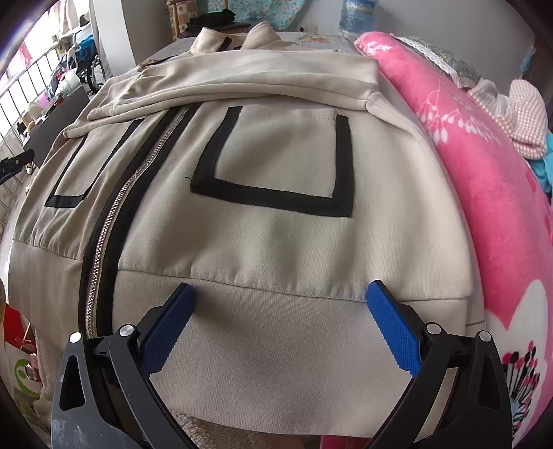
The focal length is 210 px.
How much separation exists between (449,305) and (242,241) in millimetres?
139

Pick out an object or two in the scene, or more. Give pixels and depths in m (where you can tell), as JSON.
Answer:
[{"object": "ribbed hem", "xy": [276, 345], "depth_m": 0.096}, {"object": "rolled pink blanket", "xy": [484, 172]}, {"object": "jacket", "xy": [276, 235], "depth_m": 0.124}, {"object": "black-outlined pocket", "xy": [276, 162], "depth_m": 0.154}]

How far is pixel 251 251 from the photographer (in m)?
0.118

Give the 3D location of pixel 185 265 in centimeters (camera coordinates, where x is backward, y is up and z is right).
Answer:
(-11.1, -2.2, -5.5)

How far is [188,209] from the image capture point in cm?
12.6

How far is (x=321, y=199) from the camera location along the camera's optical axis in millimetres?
139

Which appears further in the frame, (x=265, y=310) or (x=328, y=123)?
(x=328, y=123)

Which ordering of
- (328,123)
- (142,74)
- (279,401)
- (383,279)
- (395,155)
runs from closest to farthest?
1. (279,401)
2. (383,279)
3. (395,155)
4. (328,123)
5. (142,74)

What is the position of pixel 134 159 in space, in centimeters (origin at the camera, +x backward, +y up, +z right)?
(-15.5, 6.3, -13.8)

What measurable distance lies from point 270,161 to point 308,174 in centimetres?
3.0

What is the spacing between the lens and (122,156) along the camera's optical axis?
0.151m

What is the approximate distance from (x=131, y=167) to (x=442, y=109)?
390 mm

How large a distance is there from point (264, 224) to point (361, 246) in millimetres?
60

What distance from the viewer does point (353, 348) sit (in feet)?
0.315

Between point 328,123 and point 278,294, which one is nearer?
point 278,294

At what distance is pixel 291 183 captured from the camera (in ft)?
0.477

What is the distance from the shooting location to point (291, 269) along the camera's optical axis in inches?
4.48

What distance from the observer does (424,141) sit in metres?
0.146
